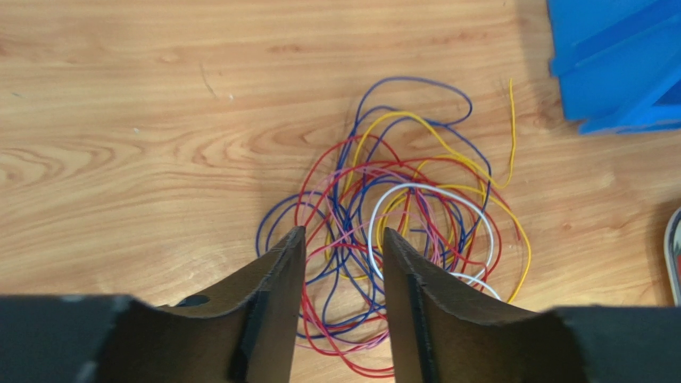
How far does pixel x=97, y=271 lie from the point of view of this shot? (Unit: inches)
=> 8.5 in
Guess how far pixel x=506, y=291 is from the lens. (Unit: inches)
=> 11.4 in
Which one is farther, camera-wise: pixel x=68, y=163 or pixel x=575, y=75?
=> pixel x=575, y=75
What's the z-distance of pixel x=279, y=39 from the camera? (Unit: inches)
=> 10.1 in
Along the viewing direction, how far away is pixel x=315, y=35? (Unit: inches)
=> 10.4 in
what depth is pixel x=227, y=199 at
(Unit: inches)
=> 9.4 in
